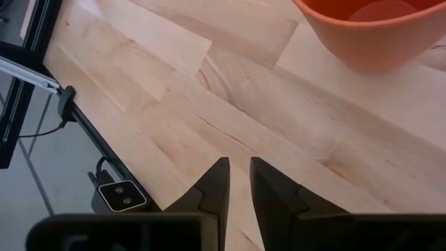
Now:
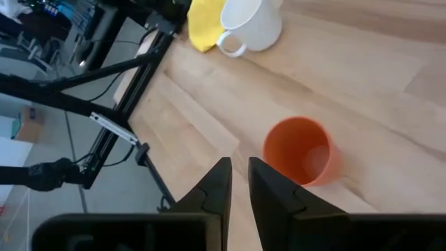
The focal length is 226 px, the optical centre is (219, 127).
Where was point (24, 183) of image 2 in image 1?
out of view
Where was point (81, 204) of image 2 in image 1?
[38, 190]
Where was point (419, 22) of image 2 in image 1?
out of view
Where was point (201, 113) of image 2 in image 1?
[144, 18]
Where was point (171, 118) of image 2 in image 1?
[101, 39]
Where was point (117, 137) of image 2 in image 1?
[32, 87]
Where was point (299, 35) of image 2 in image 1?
out of view
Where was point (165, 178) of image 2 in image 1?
[103, 129]
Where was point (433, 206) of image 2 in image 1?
out of view
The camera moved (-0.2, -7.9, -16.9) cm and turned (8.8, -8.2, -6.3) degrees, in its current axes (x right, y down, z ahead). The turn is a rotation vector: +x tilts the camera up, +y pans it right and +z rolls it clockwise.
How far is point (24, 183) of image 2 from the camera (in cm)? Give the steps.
Same point in image 1: out of view, so can't triangulate
Estimated depth ≈ 64.6 cm
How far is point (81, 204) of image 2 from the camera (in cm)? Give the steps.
Same point in image 1: (38, 190)
Lens distortion: small
Corrected for the turn = (38, 190) rotated by (-8.8, 8.2, 6.3) degrees = (72, 203)
Shift in x = 72 - 81 = -9 px, too small to triangulate
Estimated depth ≈ 268.6 cm
